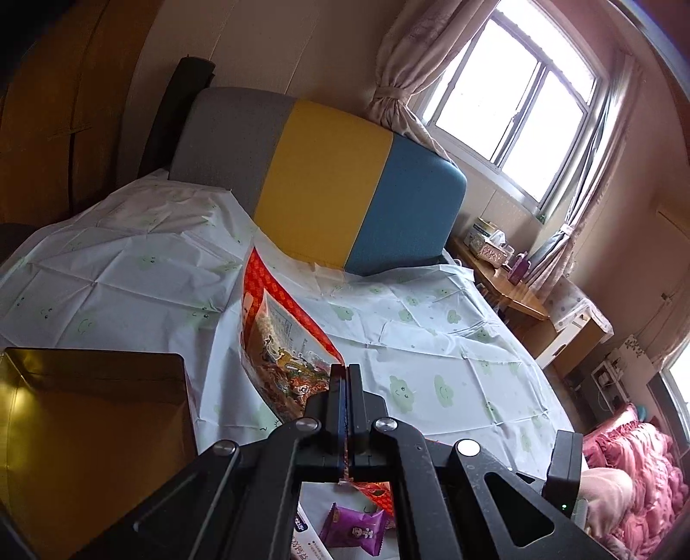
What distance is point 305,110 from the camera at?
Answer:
72.5 centimetres from the camera.
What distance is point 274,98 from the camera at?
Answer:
69.5 centimetres from the camera.
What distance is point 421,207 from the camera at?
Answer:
93.6 centimetres from the camera.
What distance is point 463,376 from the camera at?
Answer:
48.9 centimetres from the camera.
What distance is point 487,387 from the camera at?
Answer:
49.0 centimetres from the camera.
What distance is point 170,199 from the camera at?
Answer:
57.0 centimetres from the camera.
